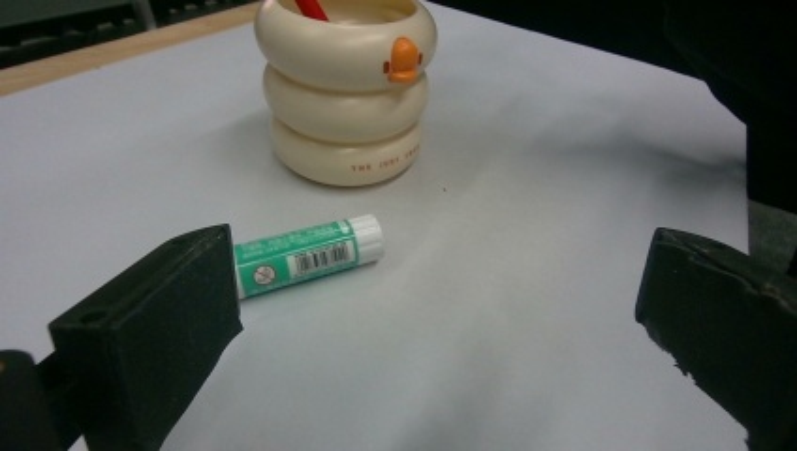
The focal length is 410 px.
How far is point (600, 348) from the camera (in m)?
0.196
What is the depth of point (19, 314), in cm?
18.1
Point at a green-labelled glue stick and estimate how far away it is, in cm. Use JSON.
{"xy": [281, 260], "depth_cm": 18.9}
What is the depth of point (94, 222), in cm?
22.4
